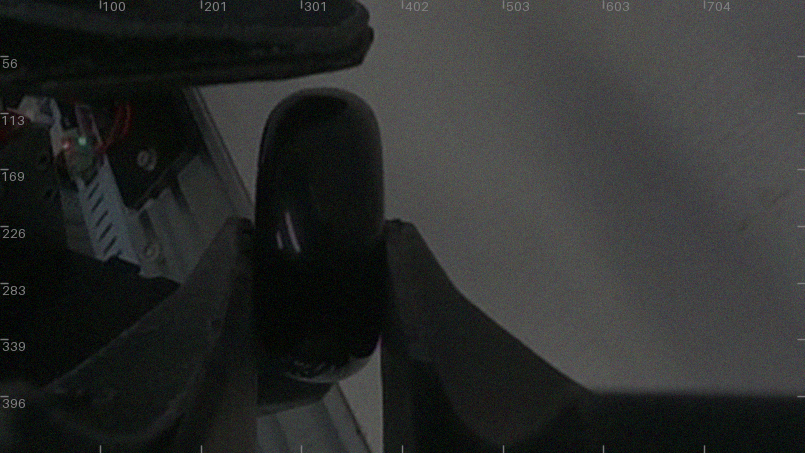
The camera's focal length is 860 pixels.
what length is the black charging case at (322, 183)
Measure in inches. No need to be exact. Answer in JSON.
{"estimate_in": 2}
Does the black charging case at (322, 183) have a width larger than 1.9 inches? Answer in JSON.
{"estimate": false}
